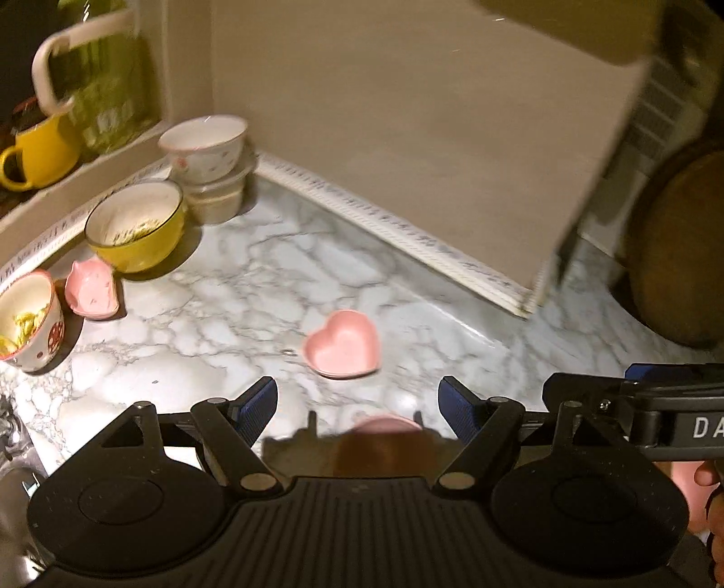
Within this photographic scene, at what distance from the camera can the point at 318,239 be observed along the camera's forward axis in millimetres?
435

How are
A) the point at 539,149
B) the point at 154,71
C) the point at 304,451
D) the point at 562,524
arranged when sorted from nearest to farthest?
the point at 562,524 < the point at 539,149 < the point at 304,451 < the point at 154,71

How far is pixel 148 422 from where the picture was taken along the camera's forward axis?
77mm

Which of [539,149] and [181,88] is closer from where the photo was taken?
[539,149]

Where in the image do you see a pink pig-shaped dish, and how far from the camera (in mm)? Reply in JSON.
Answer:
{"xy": [91, 286], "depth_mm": 319}

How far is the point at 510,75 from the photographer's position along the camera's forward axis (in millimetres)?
203

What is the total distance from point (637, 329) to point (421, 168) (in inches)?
17.70

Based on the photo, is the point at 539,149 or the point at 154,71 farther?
the point at 154,71

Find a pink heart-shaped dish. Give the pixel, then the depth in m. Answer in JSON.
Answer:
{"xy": [343, 344], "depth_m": 0.340}

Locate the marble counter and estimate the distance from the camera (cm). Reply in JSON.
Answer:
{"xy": [217, 316], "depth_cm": 34.1}

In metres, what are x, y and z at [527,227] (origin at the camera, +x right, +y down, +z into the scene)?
(0.156, -0.068, 0.280)

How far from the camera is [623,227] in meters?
0.40

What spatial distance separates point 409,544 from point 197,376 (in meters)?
0.30

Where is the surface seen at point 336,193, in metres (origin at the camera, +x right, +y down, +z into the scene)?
(-0.025, -0.131, 0.397)

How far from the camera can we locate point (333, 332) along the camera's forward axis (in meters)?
0.34

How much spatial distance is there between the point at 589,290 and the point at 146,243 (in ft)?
2.03

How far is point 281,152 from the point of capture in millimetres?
410

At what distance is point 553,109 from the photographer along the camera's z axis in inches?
7.86

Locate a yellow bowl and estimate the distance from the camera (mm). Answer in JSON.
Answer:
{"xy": [136, 225], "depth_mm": 383}

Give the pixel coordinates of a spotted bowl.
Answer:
(30,323)

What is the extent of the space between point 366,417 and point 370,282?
0.17 meters

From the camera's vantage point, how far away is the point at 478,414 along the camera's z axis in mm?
105
